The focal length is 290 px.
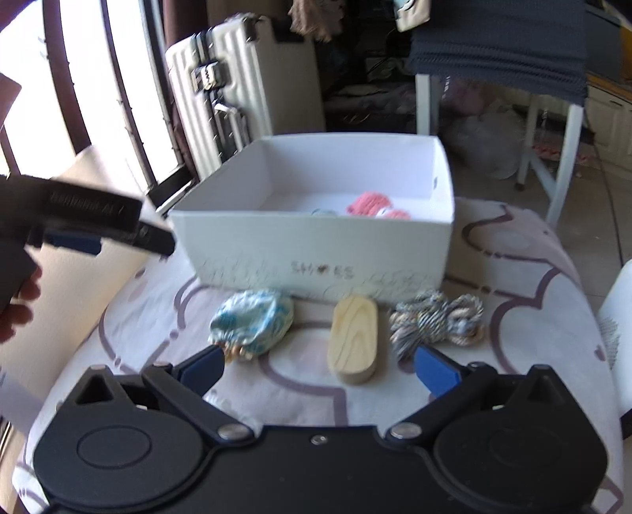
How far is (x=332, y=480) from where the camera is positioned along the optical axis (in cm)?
4.3

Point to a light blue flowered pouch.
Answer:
(252, 318)

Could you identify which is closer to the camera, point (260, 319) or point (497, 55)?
point (260, 319)

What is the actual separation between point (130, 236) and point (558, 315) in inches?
16.20

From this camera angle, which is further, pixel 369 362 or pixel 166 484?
pixel 369 362

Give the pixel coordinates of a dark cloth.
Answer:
(497,43)

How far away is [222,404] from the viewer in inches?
9.60

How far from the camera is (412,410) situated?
22.4 centimetres

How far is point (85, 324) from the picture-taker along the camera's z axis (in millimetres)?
368

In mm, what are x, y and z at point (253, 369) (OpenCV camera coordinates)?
(-68, 94, 275)

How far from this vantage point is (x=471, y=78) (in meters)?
0.405

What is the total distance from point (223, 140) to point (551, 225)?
755mm

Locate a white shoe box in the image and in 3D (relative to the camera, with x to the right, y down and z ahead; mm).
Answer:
[316,245], at (-5, -26, 272)

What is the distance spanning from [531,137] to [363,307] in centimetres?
87.2

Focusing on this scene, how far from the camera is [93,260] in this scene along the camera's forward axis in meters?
0.398

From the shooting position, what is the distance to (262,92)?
45.7 centimetres

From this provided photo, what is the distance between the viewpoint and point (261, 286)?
0.338 m

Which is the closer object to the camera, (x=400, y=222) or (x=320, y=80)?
(x=400, y=222)

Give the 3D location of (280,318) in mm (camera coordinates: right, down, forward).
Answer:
(-42, 44, 289)
